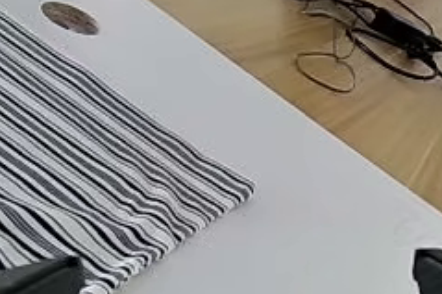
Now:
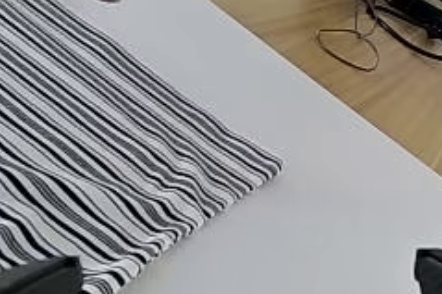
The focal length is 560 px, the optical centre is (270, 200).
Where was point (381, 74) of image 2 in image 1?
[359, 95]
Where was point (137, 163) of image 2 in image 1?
[110, 190]
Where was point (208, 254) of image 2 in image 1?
[180, 276]
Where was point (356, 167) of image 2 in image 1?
[329, 188]
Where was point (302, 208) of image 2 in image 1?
[274, 230]
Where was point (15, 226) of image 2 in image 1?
out of view
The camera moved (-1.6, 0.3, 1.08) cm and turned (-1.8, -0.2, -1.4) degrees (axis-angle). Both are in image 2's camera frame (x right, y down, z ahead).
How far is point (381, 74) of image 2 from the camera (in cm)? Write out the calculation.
Same point in image 1: (359, 95)
Lens distortion: small
Corrected for the turn = (359, 95) rotated by (1.8, 0.2, 1.4) degrees = (364, 79)
Parallax in x = 364 - 381 = -17 px
Pixels from centre = 364 - 270 = 94 px
Depth = (focal length × move right - pixels from centre × move ahead) / parallax = (560 × (-1.6) - 94 × 1.08) / (-17) = (-896 - 101.52) / (-17) = -997.52 / (-17) = 58.7 cm
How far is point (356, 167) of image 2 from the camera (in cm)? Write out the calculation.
Same point in image 1: (329, 188)
Lens distortion: small
Corrected for the turn = (329, 188) rotated by (1.8, 0.2, 1.4) degrees = (332, 172)
Parallax in x = 332 - 356 = -24 px
Pixels from centre = 332 - 270 = 62 px
Depth = (focal length × move right - pixels from centre × move ahead) / parallax = (560 × (-1.6) - 62 × 1.08) / (-24) = (-896 - 66.96) / (-24) = -962.96 / (-24) = 40.1 cm
